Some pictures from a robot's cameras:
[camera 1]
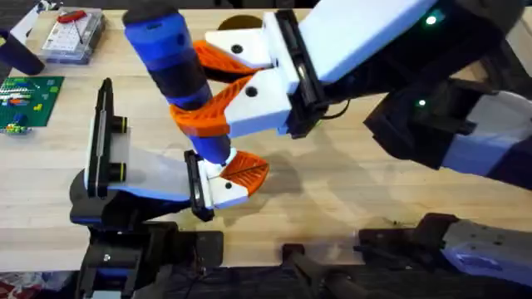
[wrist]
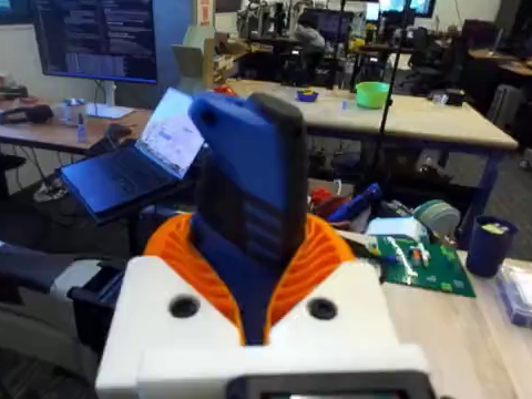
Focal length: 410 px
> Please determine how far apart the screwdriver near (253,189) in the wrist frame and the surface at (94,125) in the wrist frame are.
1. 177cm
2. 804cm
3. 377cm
1
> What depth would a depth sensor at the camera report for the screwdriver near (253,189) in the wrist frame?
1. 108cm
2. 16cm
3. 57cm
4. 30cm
2
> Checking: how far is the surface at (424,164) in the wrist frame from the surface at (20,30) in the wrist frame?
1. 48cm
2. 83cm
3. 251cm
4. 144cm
3
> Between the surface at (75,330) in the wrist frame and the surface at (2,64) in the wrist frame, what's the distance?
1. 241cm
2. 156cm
1
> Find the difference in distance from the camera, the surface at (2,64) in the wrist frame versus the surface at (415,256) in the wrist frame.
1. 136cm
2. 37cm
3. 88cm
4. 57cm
1
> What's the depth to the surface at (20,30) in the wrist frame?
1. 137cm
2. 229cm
2
